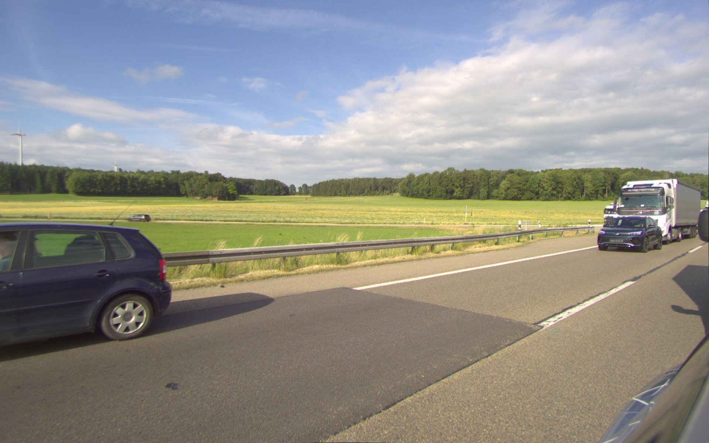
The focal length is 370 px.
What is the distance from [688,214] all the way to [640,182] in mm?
5567

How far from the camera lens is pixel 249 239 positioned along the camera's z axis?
3987 cm

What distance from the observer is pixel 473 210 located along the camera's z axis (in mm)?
59852

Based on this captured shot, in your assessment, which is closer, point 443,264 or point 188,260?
point 188,260

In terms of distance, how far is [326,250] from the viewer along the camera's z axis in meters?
11.2

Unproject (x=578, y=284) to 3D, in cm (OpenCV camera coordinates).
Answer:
(514, 146, 824)

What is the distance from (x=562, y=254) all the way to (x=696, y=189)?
2225 centimetres

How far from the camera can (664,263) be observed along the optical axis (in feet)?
39.6

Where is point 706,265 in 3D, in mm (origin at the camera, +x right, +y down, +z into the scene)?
(11380, 1482, 11673)

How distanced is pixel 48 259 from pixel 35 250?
7.1 inches

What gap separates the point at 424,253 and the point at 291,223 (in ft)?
183

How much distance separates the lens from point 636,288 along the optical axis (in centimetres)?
781

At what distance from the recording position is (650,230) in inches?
657

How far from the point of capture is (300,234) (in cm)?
4779

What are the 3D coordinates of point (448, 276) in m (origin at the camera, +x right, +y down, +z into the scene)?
(2.59, 1.49, 9.56)

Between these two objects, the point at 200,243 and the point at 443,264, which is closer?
the point at 443,264

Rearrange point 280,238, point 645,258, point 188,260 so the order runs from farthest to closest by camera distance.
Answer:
point 280,238 → point 645,258 → point 188,260

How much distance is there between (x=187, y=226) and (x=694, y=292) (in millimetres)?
68134

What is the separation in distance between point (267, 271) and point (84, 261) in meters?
5.52

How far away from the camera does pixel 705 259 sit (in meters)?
13.4

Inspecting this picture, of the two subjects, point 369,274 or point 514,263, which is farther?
point 514,263

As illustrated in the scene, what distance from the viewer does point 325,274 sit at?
10.0 m

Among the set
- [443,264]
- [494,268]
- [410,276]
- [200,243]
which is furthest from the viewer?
[200,243]
